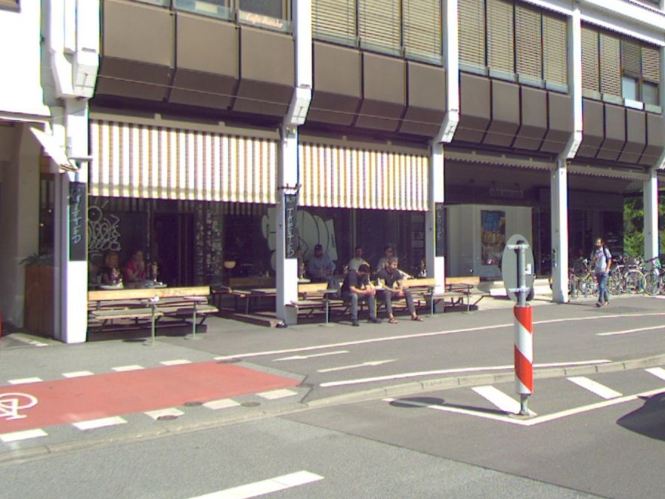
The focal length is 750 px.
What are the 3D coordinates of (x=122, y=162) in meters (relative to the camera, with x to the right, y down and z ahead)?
(-3.43, -1.37, 12.53)

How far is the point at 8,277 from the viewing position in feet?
47.4

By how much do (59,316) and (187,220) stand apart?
4732 millimetres

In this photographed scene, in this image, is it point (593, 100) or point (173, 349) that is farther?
point (593, 100)

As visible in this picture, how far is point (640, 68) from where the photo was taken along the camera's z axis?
21.1 m

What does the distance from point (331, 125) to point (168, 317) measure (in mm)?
4763

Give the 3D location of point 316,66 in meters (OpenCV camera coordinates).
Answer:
(-0.29, -3.33, 14.14)

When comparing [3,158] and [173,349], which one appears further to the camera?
[3,158]

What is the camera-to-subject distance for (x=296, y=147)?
568 inches

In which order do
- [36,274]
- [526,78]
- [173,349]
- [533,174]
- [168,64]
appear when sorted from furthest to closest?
[533,174], [526,78], [36,274], [168,64], [173,349]

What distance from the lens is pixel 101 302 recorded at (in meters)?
12.3

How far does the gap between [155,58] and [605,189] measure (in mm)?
17836

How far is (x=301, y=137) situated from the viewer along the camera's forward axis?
14.5 meters

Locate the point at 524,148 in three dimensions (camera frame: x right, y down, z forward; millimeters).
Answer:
(4864, -2449, 18648)

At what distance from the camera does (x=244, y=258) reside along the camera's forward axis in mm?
23364

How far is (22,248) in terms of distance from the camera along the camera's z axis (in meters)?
14.0

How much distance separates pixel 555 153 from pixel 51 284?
12.9 metres

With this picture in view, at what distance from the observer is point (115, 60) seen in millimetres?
11867

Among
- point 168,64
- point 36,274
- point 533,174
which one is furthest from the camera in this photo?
point 533,174

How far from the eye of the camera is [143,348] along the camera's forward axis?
11.4 m

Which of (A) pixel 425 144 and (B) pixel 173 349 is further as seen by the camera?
(A) pixel 425 144

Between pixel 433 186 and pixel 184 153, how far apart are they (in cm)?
598

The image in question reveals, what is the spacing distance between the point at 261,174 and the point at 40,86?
404 cm
